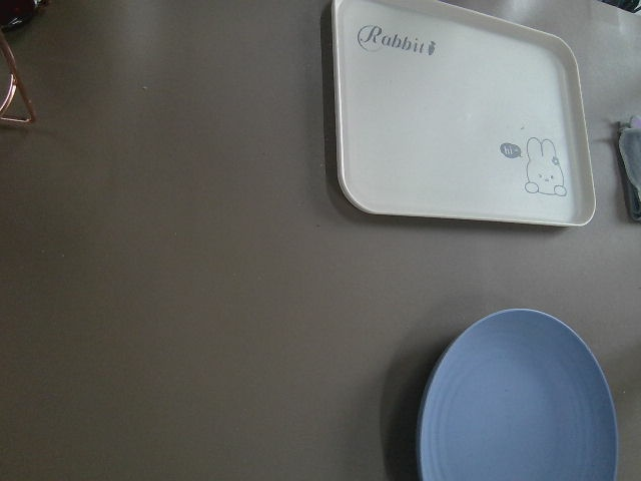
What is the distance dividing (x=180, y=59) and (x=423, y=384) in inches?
12.95

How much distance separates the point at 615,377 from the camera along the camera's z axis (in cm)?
48.9

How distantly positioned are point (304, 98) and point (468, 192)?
0.591ft

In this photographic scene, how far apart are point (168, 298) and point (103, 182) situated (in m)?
0.09

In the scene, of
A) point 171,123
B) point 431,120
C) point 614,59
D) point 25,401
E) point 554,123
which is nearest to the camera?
point 25,401

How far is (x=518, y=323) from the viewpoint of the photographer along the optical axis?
1.381 feet

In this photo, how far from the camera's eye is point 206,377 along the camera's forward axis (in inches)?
12.95

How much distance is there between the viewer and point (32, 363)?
0.29 meters

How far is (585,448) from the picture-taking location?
0.44 metres

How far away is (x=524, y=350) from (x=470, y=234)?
119mm

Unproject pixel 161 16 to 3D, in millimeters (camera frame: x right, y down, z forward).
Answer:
(-124, -176, 361)

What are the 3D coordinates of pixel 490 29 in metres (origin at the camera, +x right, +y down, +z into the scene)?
(0.182, -0.229, 0.499)

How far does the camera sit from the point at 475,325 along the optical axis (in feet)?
1.28

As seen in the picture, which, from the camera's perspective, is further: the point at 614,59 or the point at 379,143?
the point at 614,59

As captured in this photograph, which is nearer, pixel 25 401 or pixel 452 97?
pixel 25 401

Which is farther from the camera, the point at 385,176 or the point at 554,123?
the point at 554,123

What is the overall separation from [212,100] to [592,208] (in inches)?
16.15

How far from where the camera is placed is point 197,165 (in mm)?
352

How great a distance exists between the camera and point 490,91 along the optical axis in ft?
1.59

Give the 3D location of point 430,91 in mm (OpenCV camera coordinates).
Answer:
(106, -147, 452)

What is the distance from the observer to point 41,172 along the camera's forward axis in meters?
0.31

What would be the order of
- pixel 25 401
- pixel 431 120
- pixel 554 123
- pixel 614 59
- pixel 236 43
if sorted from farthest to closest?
1. pixel 614 59
2. pixel 554 123
3. pixel 431 120
4. pixel 236 43
5. pixel 25 401

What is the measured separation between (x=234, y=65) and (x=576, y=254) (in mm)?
395
